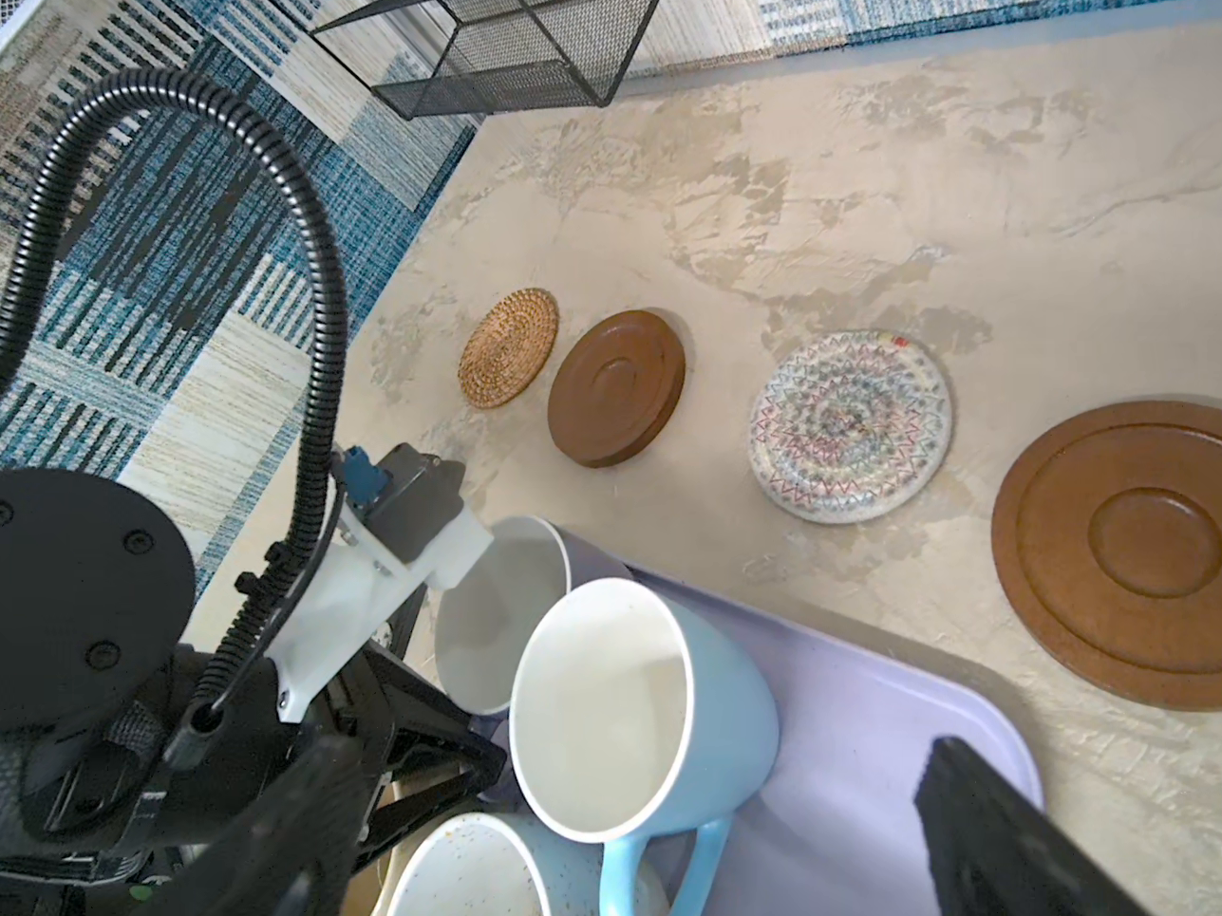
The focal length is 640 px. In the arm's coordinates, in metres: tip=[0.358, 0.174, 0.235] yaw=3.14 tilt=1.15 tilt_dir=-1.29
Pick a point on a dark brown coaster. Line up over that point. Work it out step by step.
Dark brown coaster: pixel (1179, 549)
Spot straight below the gripper: (938, 843)
Offset right in the picture ≈ 0.110 m
Offset up in the picture ≈ 0.084 m
Picture right, in the arm's axes = (cos(yaw), sin(yaw)) = (cos(3.14), sin(3.14)) = (-1.000, 0.002)
Picture up, in the arm's axes = (-sin(yaw), cos(yaw)) = (-0.002, -1.000)
Move = offset right * picture right + offset up * picture up = 0.110 * (-1.000, 0.002) + 0.084 * (-0.002, -1.000) = (-0.110, -0.084) m
Target = tip + move = (0.358, 0.174) + (-0.110, -0.084) = (0.248, 0.090) m
Length of the move = sqrt((-0.110)^2 + (-0.084)^2) = 0.138 m
Lined up before moving (within 0.02 m)? 0.138 >= 0.02, so no
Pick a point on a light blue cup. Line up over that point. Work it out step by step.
Light blue cup: pixel (642, 699)
Spot straight below the gripper: (938, 843)
Offset right in the picture ≈ -0.093 m
Offset up in the picture ≈ 0.050 m
Picture right, in the arm's axes = (cos(yaw), sin(yaw)) = (cos(3.14), sin(3.14)) = (-1.000, 0.002)
Picture up, in the arm's axes = (-sin(yaw), cos(yaw)) = (-0.002, -1.000)
Move = offset right * picture right + offset up * picture up = -0.093 * (-1.000, 0.002) + 0.050 * (-0.002, -1.000) = (0.093, -0.050) m
Target = tip + move = (0.358, 0.174) + (0.093, -0.050) = (0.451, 0.124) m
Length of the move = sqrt(0.093^2 + (-0.050)^2) = 0.106 m
Lined up before moving (within 0.02 m)? 0.106 >= 0.02, so no
